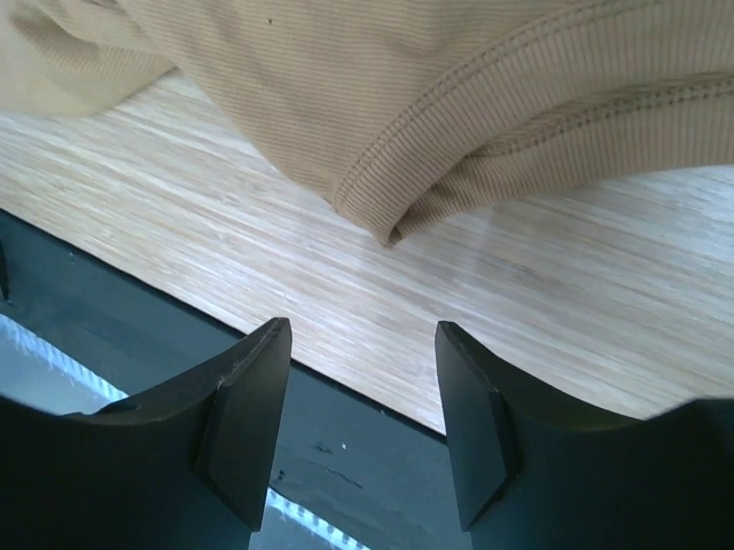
**Question:** What's the z-distance of point 312,472 from the camera?
Options: 425mm | 264mm
**Answer:** 264mm

**Question:** Compute the depth of point 528,80 in camera coordinates.
Options: 121mm | 254mm
**Answer:** 121mm

**Question:** the camera and point 108,67 more than 85mm apart?
Options: No | Yes
**Answer:** Yes

**Question:** Where along the depth axis is point 348,376, counting from the camera?
Options: 222mm | 124mm | 69mm
**Answer:** 222mm

**Question:** How far off is point 676,372 from whoever took this picture?
Options: 314mm | 148mm
**Answer:** 148mm

